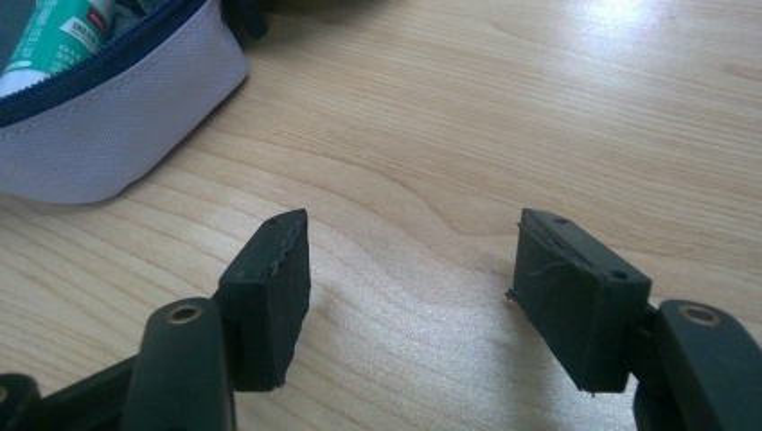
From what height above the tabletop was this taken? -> It's 0.108m up.
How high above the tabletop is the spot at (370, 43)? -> It's 0.000m up.
